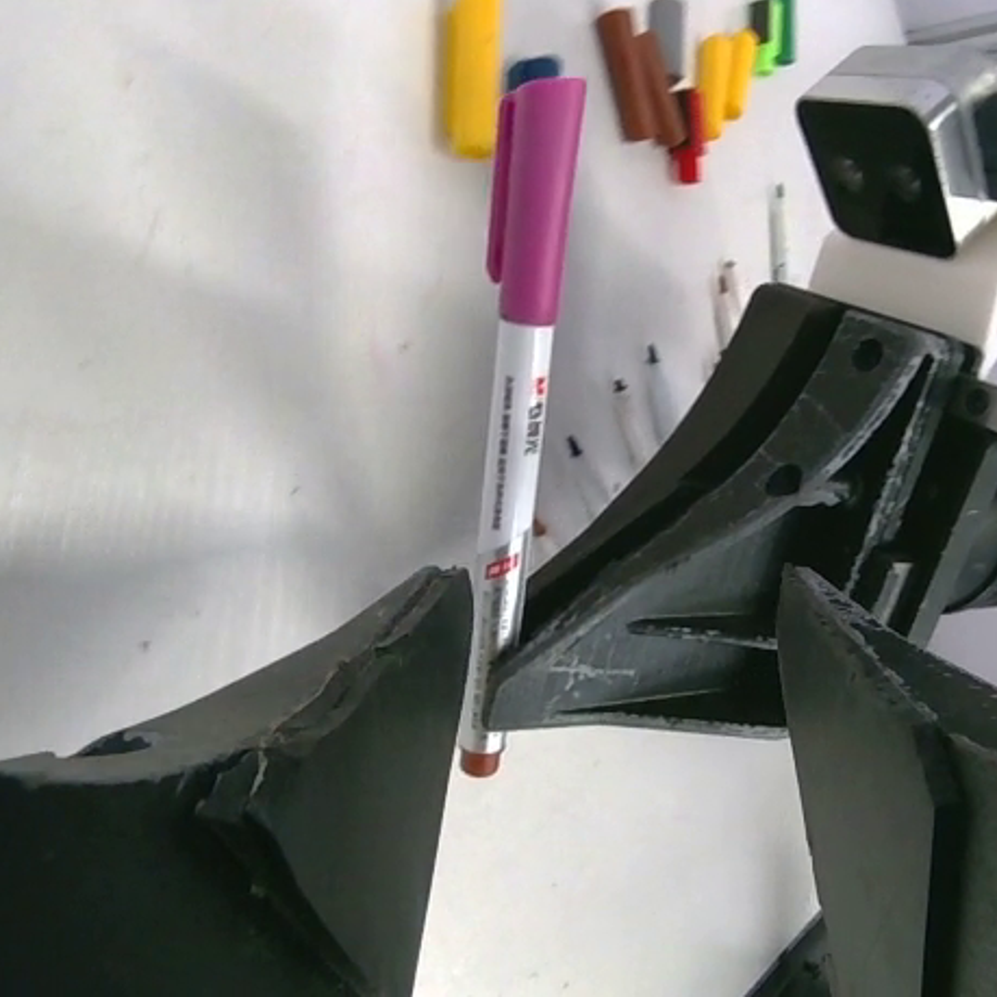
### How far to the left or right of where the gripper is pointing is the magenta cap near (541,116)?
Left 1.3 centimeters.

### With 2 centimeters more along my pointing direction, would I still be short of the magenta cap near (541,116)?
Yep.

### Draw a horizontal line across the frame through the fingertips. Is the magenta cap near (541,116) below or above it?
Above.

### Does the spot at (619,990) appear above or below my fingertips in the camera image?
Below.

